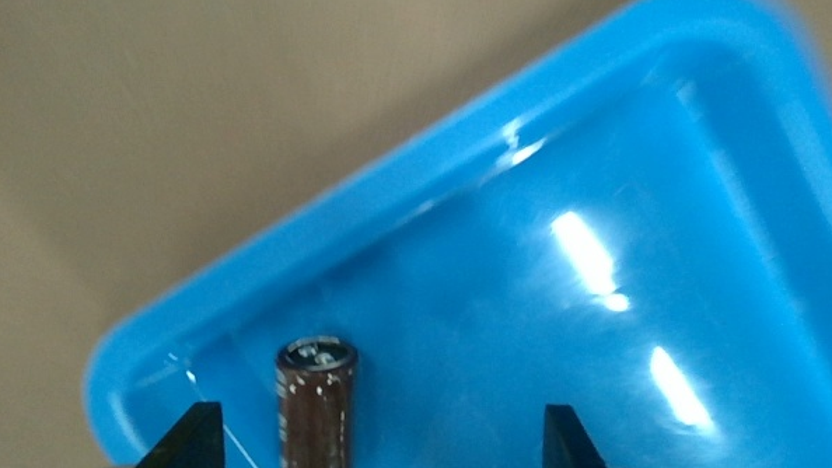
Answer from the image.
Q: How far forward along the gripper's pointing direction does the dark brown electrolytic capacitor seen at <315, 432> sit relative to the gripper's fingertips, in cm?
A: 1.9 centimeters.
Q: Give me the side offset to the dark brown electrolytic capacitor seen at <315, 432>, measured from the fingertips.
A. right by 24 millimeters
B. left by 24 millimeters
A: B.
